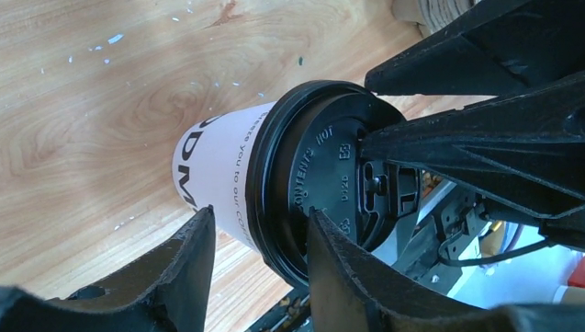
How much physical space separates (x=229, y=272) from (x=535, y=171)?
0.19 m

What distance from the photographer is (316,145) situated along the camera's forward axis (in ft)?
0.49

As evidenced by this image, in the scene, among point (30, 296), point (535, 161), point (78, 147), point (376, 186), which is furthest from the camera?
point (78, 147)

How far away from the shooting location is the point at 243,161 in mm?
154

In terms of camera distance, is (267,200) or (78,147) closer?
(267,200)

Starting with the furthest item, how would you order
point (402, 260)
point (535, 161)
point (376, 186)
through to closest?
point (402, 260), point (376, 186), point (535, 161)

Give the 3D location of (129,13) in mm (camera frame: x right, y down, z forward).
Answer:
(-90, -84, 213)

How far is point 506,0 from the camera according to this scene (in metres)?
0.14

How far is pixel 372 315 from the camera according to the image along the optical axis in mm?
61

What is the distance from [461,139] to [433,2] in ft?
0.68

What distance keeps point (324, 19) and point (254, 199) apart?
20.7 cm

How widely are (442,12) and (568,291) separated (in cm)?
60.5

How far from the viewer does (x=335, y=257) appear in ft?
0.32

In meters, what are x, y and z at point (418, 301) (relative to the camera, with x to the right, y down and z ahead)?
(0.022, 0.024, 0.071)

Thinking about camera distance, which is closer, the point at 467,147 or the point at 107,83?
the point at 467,147

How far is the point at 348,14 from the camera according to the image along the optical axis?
32.2 cm

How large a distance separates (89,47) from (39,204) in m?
0.09

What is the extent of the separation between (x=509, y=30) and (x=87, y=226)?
0.701 ft

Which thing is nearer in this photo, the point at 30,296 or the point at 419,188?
the point at 30,296

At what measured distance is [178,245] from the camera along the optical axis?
0.10 meters

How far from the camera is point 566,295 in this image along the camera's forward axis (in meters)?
0.68

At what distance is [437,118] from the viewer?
14.6 centimetres

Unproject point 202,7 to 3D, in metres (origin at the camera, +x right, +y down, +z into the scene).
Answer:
(-0.056, -0.097, 0.241)
